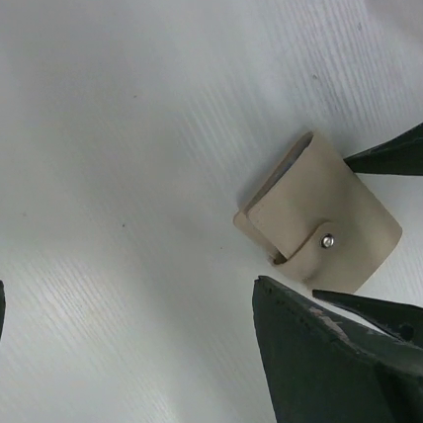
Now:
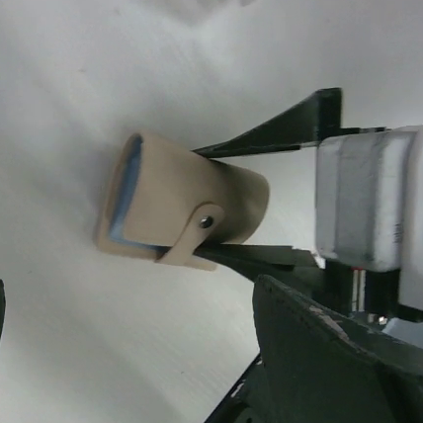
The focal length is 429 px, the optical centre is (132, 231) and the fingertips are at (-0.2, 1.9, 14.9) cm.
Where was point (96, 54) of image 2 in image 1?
[329, 64]
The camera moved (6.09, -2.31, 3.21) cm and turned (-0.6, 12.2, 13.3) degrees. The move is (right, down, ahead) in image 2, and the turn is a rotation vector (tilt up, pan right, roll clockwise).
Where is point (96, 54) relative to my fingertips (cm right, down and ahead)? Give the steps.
Same point in image 1: (329, 64)
Lens distortion: small
With the camera's turn undone = (329, 64) rotated by (0.6, -12.2, -13.3) degrees = (188, 41)
Shift in x = 188 - 96 = 92 px
Pixels from centre = 188 - 132 = 56 px
Depth = (focal length * move right - pixels from centre * move ahead) / shift = (429 * 6.09 - 56 * 3.21) / 92 = (2612.61 - 179.76) / 92 = 2432.85 / 92 = 26.4 cm
Right of the camera = (x - centre x) * depth / focal length = (96 - 132) * 26.4 / 429 = -2.2 cm
Down from the camera = (y - centre y) * depth / focal length = (54 - 231) * 26.4 / 429 = -10.9 cm
From the fingertips = (right, down, depth) - fingertips = (-2.2, -10.9, 26.4) - (-0.2, 1.9, 14.9) = (-2.0, -12.8, 11.5) cm
Would closing now pinch that exact spot? no
